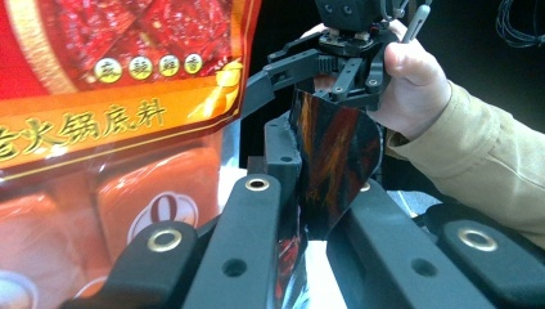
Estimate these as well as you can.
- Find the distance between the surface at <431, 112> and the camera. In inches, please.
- 10.2 inches
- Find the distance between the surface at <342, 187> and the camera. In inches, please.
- 2.7 inches
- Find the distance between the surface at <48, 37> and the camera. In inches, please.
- 3.4 inches
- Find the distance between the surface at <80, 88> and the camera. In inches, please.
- 3.8 inches
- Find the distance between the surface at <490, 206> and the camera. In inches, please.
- 12.3 inches
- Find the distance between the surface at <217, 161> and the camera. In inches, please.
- 5.8 inches
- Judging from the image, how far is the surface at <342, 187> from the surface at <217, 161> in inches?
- 3.6 inches
